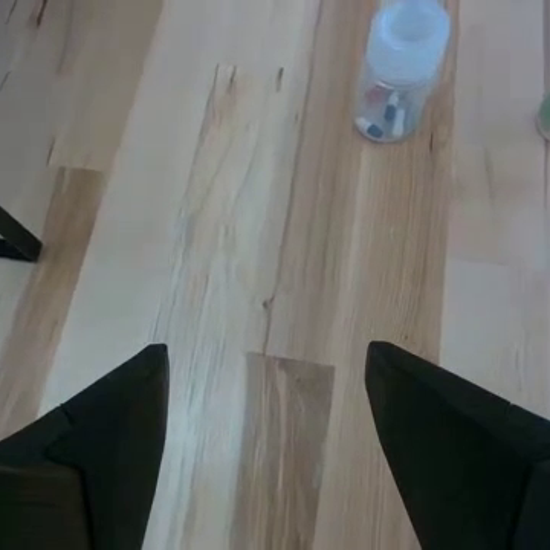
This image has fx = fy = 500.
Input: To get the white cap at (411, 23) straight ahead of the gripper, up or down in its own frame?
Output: Shift up.
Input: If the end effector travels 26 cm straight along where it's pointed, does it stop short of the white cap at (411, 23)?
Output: no
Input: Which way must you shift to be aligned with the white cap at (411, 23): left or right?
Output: Should be right.
